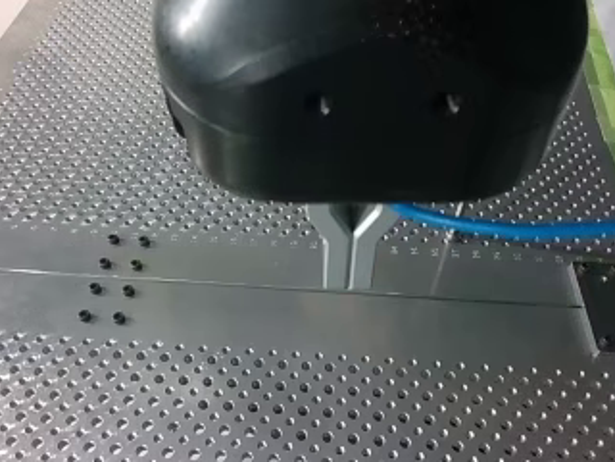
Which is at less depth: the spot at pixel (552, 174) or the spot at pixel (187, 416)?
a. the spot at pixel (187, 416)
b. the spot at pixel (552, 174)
a. the spot at pixel (187, 416)
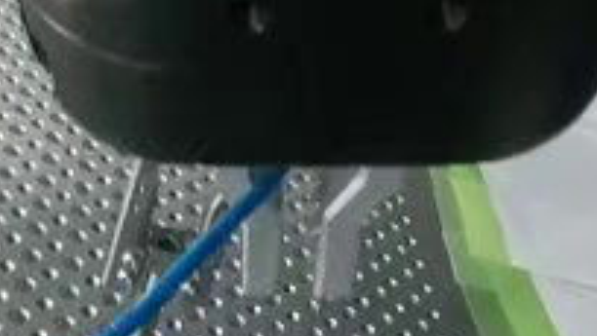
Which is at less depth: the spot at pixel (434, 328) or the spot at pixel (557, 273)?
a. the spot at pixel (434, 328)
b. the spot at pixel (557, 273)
a. the spot at pixel (434, 328)
